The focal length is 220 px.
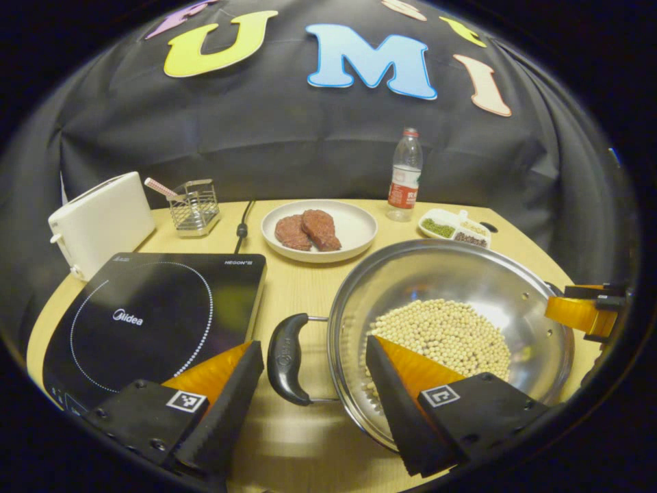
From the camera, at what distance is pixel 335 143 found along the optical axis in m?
0.496

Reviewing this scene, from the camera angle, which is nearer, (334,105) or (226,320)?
(226,320)

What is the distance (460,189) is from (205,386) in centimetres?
74.7

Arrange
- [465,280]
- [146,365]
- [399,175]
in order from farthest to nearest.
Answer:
[399,175] > [465,280] > [146,365]

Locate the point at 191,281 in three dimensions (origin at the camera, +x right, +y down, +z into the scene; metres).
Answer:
(-0.155, 0.046, 0.210)

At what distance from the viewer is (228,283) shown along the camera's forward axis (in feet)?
0.715

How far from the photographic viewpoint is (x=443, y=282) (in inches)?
10.03

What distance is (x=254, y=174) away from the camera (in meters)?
0.520

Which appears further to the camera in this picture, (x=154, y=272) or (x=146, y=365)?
(x=154, y=272)

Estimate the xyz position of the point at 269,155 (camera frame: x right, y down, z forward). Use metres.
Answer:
(-0.145, -0.265, 0.496)

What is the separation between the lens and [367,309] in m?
0.213

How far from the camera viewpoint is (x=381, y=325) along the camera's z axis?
21.2cm

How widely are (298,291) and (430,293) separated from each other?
17.3cm

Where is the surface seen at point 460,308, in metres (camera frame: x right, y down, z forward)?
(0.169, 0.087, 0.231)

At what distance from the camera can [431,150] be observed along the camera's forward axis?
50.9 cm

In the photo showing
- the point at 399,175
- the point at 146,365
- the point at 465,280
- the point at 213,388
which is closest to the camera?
the point at 213,388

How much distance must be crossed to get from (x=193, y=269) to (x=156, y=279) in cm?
5.3

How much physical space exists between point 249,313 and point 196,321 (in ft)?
0.175

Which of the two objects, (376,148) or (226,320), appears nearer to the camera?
(226,320)

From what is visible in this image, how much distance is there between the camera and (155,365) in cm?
11.2

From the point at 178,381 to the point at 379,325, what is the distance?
0.630 feet

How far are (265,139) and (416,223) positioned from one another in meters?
0.429

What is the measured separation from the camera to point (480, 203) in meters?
0.609
